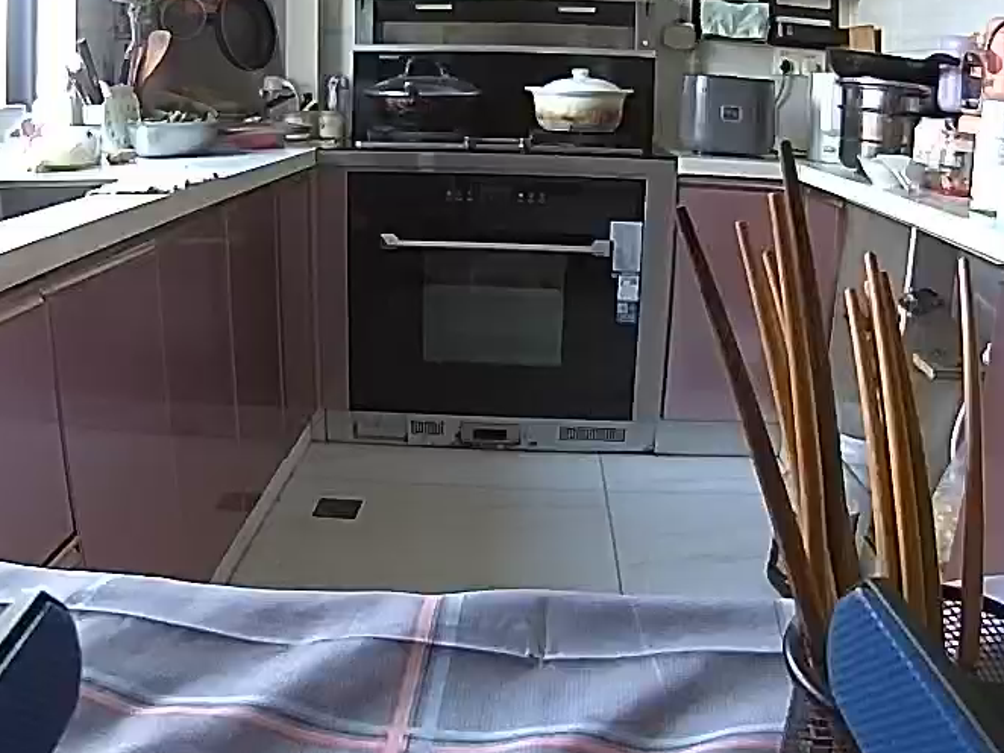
Query: Confirm or deny: the built-in oven @ (501, 295) is wider than 35 centimetres. True or false?
Result: True.
